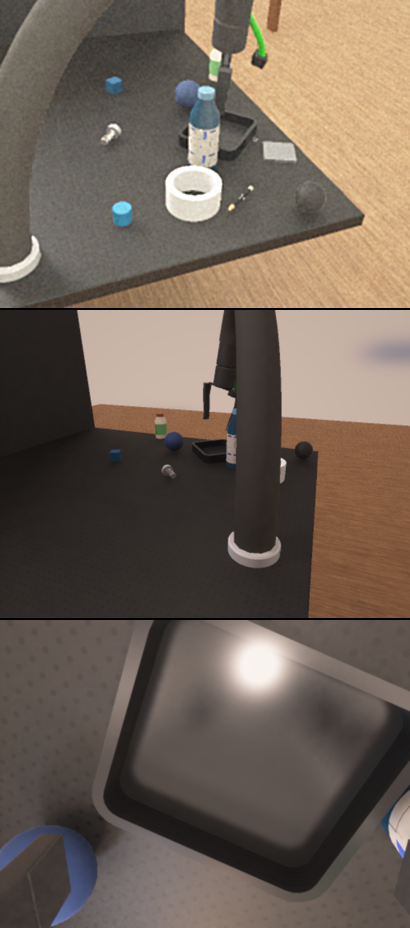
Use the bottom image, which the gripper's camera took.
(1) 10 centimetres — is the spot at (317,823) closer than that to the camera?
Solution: No.
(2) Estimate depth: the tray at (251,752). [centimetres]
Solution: About 18.8 centimetres from the camera.
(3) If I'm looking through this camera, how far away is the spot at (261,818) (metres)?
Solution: That's 0.204 metres.
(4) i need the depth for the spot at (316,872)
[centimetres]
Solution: Looks like 19.5 centimetres.
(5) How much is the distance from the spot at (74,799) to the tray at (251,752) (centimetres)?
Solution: That's roughly 13.4 centimetres.
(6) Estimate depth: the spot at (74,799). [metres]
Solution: Close to 0.227 metres.
